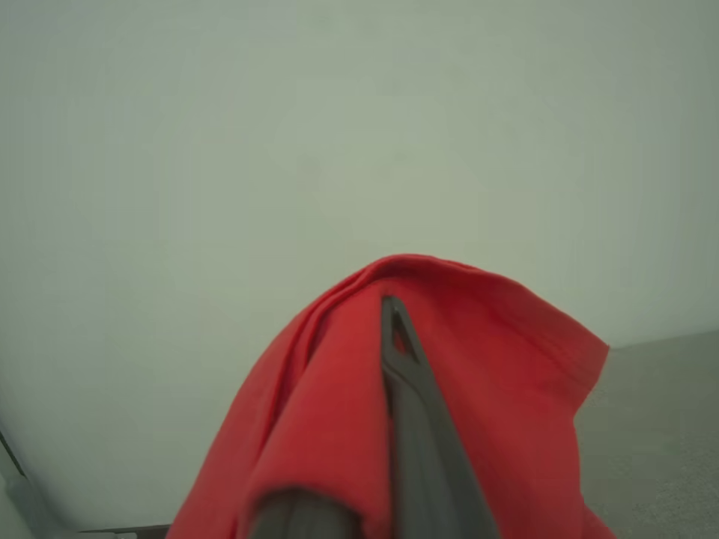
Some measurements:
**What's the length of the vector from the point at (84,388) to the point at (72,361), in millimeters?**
59 mm.

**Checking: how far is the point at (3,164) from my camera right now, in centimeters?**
62.7 cm.

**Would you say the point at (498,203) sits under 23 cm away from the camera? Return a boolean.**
False

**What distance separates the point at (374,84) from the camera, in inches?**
20.2 in.

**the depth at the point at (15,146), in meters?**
0.615 m.

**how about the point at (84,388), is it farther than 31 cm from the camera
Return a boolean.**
True

